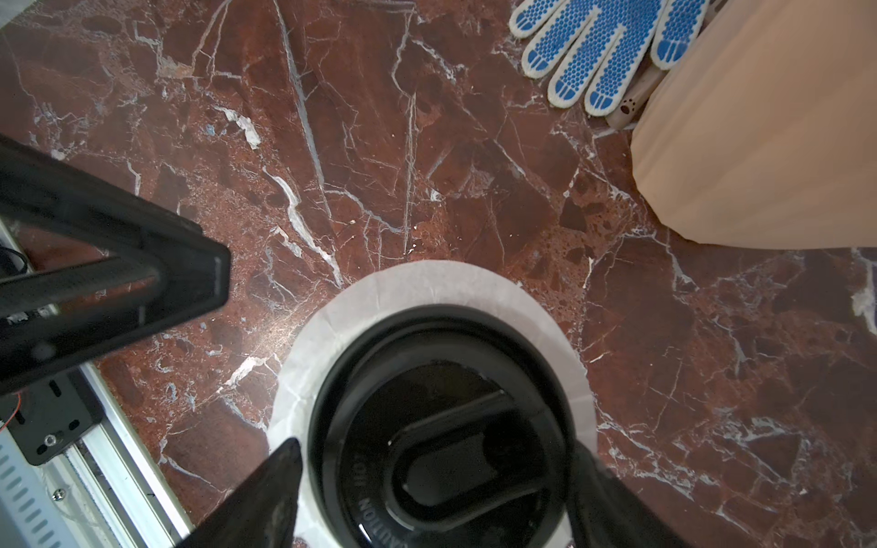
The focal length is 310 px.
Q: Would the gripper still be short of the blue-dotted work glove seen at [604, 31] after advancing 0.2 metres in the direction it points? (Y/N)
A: Y
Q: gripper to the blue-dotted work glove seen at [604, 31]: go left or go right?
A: Right, no doubt.
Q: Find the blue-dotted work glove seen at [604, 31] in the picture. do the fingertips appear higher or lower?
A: In the picture, the fingertips appear lower than the blue-dotted work glove seen at [604, 31].
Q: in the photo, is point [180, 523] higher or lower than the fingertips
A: In the photo, point [180, 523] appears lower than the fingertips.
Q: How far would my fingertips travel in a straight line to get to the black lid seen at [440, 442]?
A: Looks like 0.007 metres.
